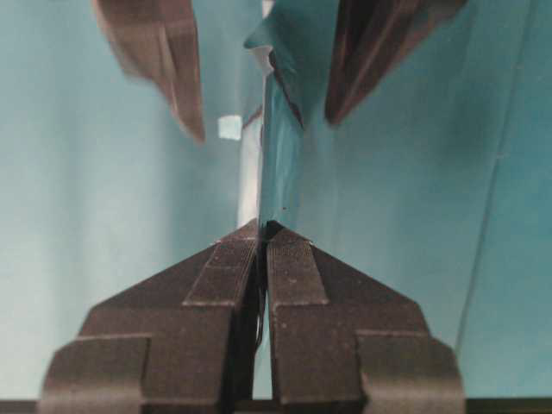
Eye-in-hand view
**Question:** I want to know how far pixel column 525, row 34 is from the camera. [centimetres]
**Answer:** 28.6

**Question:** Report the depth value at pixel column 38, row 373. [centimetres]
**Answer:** 34.6

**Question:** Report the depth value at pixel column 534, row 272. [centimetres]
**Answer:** 35.1

